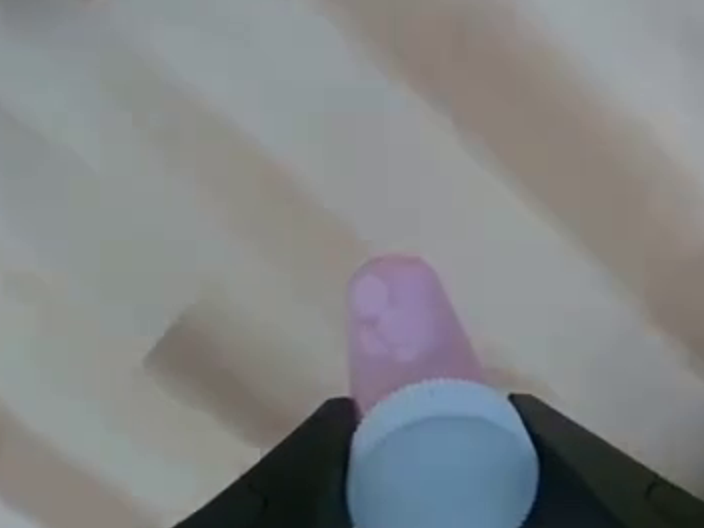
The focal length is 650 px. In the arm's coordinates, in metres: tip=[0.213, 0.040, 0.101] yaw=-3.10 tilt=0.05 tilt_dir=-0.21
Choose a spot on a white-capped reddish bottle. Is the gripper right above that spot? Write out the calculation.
White-capped reddish bottle: at (443, 471)
Where the gripper would land: (424, 427)
Error right in the image ≈ 0.001 m
Error up in the image ≈ 0.007 m (measured in the arm's xy plane; from this camera angle, the point appears below the landing spot)
Image right, in the arm's axes = (cos(yaw), sin(yaw)) = (cos(-3.10), sin(-3.10)) = (-0.999, -0.042)
Image up, in the arm's axes = (-sin(yaw), cos(yaw)) = (0.042, -0.999)
Move = error right * image right + error up * image up = 0.001 * (-0.999, -0.042) + 0.007 * (0.042, -0.999) = (-0.001, -0.007) m
New position = tip + move = (0.213, 0.040) + (-0.001, -0.007) = (0.212, 0.033) m
Distance to move = sqrt((-0.001)^2 + (-0.007)^2) = 0.007 m
Lined up (within 0.02 m)? 0.007 < 0.02, so yes
